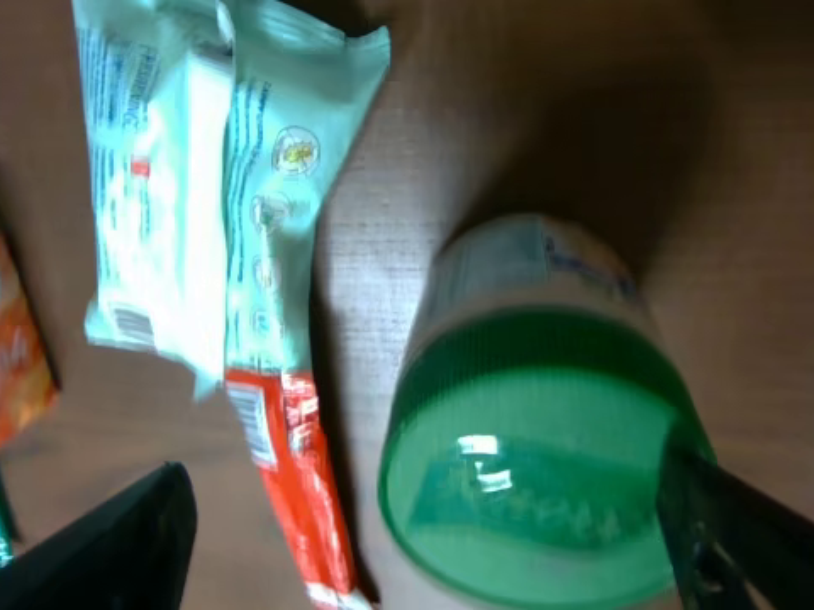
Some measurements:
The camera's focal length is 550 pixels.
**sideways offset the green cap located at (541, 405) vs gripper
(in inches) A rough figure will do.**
1 inch right

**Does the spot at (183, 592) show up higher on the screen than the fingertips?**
no

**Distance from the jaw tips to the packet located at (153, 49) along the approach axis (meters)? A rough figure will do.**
0.07 meters

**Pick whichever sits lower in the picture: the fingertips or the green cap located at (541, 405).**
the fingertips

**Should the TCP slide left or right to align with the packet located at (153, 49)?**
left

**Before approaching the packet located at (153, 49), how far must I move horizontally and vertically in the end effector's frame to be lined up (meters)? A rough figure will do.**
left by 0.06 meters, up by 0.07 meters

